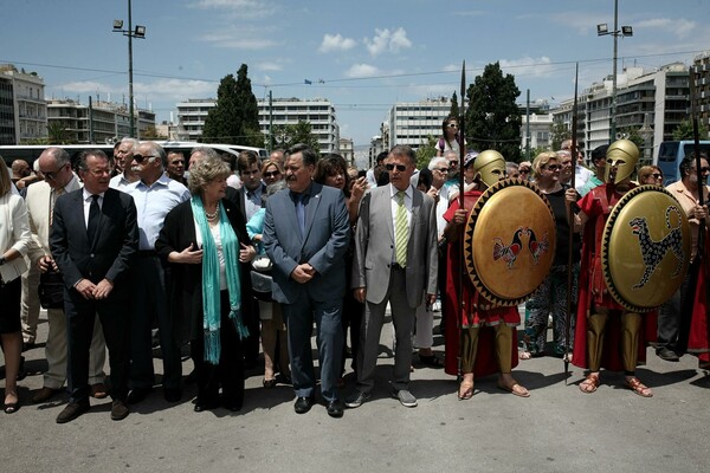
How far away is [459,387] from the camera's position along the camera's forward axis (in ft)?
16.5

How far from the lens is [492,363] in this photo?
209 inches

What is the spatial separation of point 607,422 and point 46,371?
176 inches

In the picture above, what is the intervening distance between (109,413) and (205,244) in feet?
4.86

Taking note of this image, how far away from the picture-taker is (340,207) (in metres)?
4.68

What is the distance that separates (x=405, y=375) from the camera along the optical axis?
16.2ft

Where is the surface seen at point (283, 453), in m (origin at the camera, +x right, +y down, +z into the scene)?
(-0.45, 1.37, 3.98)

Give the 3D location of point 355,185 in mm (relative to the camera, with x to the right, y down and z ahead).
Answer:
(5, -398, 4891)

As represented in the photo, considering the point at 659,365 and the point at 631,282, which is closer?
the point at 631,282

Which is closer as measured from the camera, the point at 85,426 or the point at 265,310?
the point at 85,426

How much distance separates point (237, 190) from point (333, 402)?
93.8 inches

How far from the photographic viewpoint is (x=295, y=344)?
15.6ft

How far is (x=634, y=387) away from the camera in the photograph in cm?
508

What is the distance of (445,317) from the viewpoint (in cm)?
523

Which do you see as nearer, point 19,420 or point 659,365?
point 19,420

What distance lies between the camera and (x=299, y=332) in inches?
187

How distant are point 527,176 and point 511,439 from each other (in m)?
5.50

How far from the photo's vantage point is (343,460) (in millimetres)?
3861

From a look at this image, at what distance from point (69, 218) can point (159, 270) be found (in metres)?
0.81

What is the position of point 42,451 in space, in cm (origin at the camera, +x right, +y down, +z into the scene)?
(-201, 138, 406)

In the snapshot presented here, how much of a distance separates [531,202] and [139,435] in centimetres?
331
